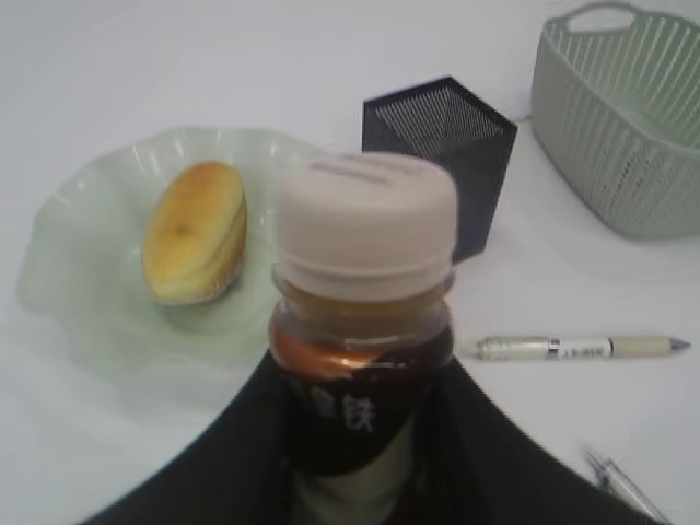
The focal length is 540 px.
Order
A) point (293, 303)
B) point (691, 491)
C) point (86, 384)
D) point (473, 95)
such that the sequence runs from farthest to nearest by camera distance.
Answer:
point (473, 95) → point (86, 384) → point (691, 491) → point (293, 303)

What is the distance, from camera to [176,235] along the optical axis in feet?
1.056

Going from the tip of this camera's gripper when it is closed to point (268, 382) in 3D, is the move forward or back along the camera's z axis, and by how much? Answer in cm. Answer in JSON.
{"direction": "back", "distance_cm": 2.1}

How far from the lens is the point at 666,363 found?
342 millimetres

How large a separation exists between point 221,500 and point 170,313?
311 mm

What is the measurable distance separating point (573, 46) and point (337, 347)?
0.512m

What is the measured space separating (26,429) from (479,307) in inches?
11.27

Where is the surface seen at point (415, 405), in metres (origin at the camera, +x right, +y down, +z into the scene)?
(0.011, 0.028, 0.093)

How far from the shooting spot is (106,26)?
652mm

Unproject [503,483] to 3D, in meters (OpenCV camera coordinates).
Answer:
(0.020, 0.031, 0.070)

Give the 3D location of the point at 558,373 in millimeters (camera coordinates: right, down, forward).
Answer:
(129, 80, 336)

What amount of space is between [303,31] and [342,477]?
2.098ft

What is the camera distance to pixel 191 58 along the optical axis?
60.5 cm

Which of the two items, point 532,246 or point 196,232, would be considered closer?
point 196,232

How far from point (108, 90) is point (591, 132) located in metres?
0.459

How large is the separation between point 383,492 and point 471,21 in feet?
2.269

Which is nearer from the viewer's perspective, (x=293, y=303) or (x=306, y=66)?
(x=293, y=303)

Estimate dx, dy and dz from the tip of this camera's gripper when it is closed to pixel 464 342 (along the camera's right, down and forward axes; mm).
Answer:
(72, 32, 231)

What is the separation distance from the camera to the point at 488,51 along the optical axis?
2.079 feet

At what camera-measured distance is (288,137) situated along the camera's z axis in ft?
1.364

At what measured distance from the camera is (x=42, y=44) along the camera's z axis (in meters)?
0.619

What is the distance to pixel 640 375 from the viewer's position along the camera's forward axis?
0.336 metres

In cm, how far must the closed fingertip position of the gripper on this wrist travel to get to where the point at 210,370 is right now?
23.4

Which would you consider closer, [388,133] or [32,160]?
[388,133]

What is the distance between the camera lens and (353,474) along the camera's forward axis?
0.094m

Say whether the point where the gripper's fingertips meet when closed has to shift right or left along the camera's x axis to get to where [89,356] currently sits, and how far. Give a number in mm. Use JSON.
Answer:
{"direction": "left", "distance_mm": 135}

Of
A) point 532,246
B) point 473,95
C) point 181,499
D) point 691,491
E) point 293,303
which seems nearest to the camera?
point 181,499
